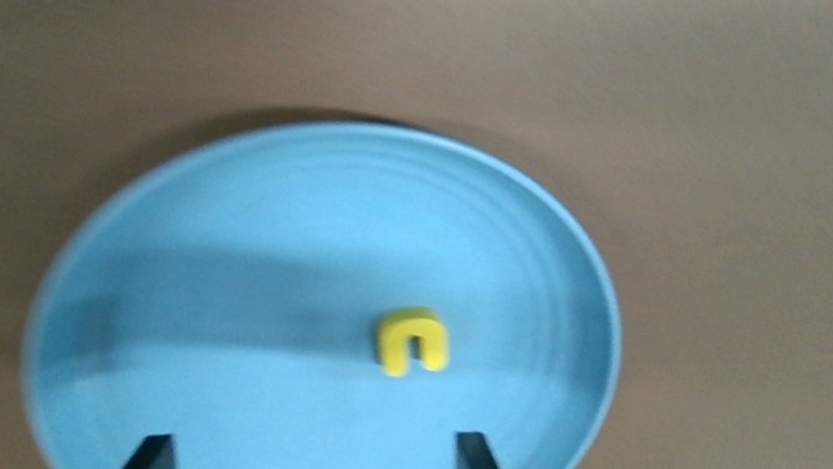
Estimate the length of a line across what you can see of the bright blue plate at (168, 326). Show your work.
Real span ≈ 19.4 cm
Opposite edges: (22, 357), (619, 357)
Span in pixels = 619 - 22 = 597 px
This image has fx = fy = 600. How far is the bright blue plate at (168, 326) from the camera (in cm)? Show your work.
Depth = focal length * real span / span in pixels = 600 * 19.4 / 597 = 19.5 cm
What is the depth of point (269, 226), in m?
0.19
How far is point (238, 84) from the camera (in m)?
0.18
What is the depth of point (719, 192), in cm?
20.8
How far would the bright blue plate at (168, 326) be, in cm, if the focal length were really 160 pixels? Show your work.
Depth = focal length * real span / span in pixels = 160 * 19.4 / 597 = 5.2 cm
